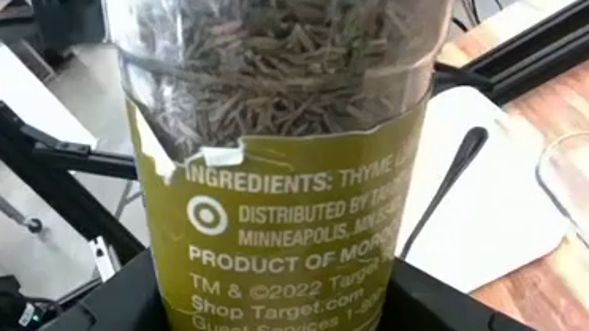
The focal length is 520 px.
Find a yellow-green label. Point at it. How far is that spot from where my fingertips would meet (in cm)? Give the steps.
Where the fingertips would meet: pixel (271, 265), depth ≈ 10.9 cm
Yellow-green label: pixel (276, 213), depth ≈ 6.4 cm
Forward = object depth − fingertip depth = 6.4 − 10.9 = -4.5 cm
Right of the fingertips ≈ -0.4 cm
Down from the fingertips ≈ -1.4 cm
Straight-line distance = √(forward² + right² + down²) = √((-4.5)² + (-0.4)² + (-1.4)²) = 4.7 cm
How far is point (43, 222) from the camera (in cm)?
380.0
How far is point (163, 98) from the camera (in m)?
0.061
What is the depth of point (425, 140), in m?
0.472
